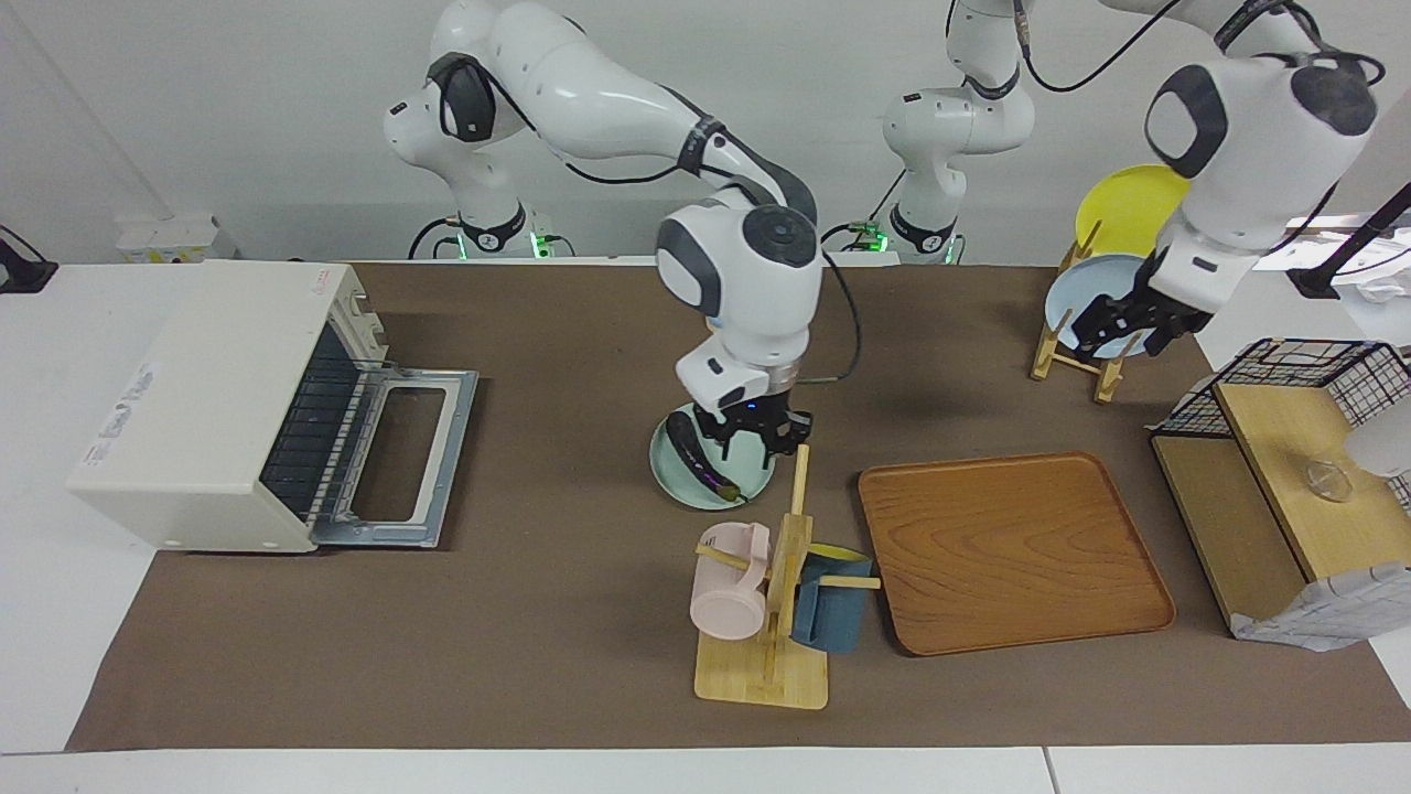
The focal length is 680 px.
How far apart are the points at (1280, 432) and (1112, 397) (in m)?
0.229
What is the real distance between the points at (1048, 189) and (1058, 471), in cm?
121.2
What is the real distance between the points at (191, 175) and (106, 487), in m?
1.380
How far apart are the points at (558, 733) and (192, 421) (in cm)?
55.9
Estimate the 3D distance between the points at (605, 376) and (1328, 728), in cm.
104.6
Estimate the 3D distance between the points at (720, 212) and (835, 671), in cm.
56.8
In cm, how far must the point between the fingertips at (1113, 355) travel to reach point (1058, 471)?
24.5
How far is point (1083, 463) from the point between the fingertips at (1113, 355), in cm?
25.5
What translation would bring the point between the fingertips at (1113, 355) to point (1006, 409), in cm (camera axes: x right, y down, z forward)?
-1.8, 7.0, 25.0
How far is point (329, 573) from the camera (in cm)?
89.9
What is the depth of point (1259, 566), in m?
0.912
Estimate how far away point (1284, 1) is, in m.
0.666
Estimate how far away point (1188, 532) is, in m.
0.950
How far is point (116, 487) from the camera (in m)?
0.739
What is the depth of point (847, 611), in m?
0.688
